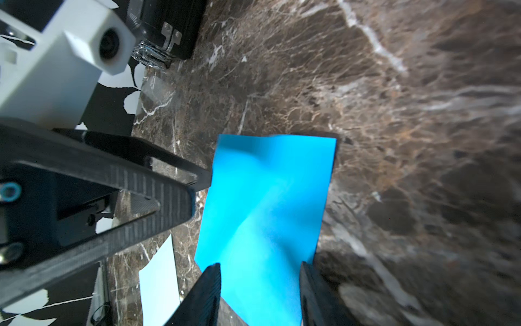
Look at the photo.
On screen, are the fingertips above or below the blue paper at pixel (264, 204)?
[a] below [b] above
[a] below
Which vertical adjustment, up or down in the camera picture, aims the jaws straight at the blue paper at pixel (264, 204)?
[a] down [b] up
[b] up
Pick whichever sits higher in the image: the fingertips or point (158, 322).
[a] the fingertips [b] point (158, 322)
[a] the fingertips
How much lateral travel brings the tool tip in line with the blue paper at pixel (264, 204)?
right by 0.4 centimeters
